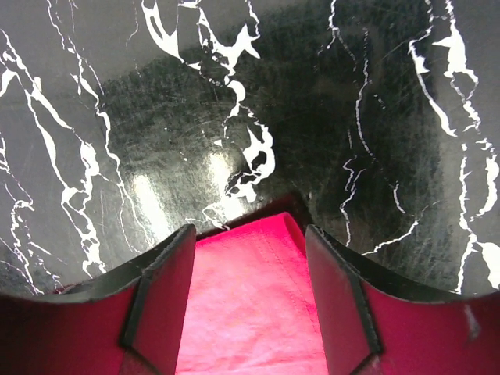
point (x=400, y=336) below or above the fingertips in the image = below
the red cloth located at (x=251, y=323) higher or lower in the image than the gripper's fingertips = lower
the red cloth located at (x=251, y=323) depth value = 20.1 cm
